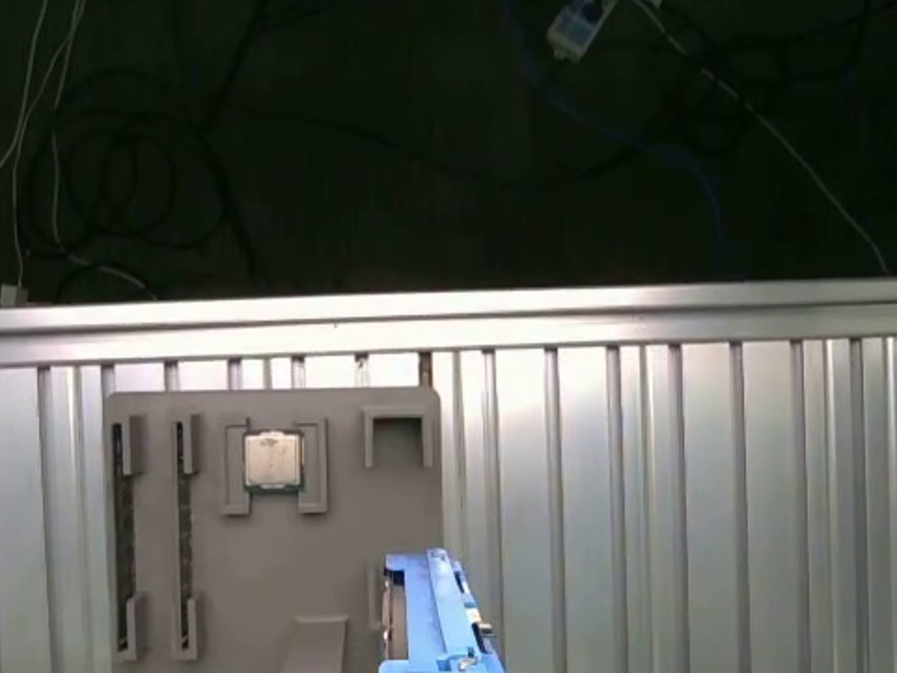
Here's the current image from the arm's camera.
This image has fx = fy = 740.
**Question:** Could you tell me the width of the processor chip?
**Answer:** 35mm

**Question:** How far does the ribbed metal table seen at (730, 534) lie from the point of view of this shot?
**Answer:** 470mm

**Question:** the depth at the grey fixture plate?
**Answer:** 455mm

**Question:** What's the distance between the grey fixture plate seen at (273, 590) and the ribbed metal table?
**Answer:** 292mm

